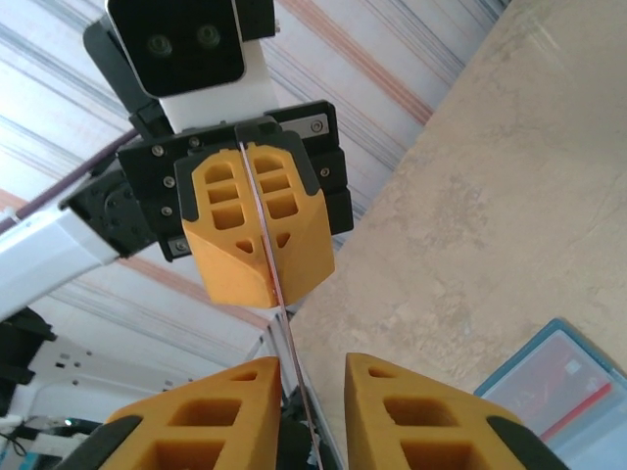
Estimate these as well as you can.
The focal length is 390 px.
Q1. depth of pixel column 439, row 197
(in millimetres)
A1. 550 millimetres

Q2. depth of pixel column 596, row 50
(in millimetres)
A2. 446 millimetres

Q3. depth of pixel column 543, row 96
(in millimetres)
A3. 477 millimetres

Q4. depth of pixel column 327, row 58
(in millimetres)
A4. 655 millimetres

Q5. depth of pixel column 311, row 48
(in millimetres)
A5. 644 millimetres

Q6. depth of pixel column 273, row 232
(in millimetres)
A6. 125 millimetres

